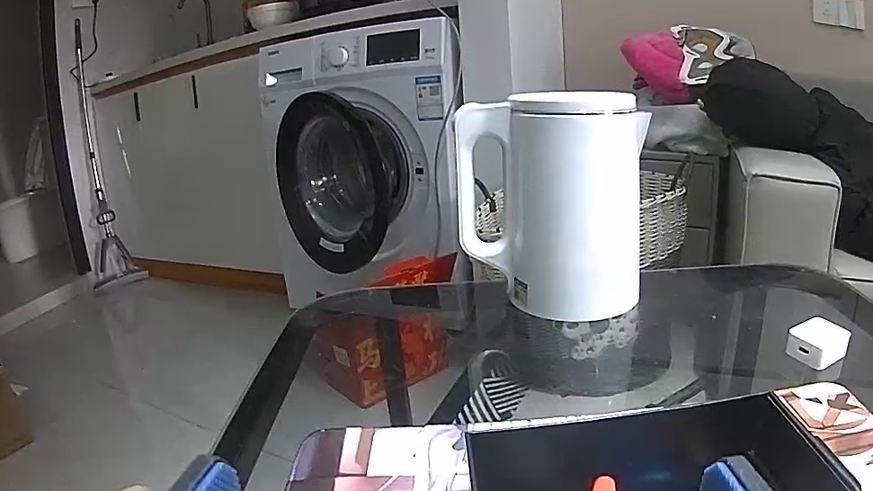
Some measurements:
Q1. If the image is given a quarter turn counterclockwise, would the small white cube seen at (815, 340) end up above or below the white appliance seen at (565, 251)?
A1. Above.

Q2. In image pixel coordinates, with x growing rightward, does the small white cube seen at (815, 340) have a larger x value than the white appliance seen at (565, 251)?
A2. Yes.

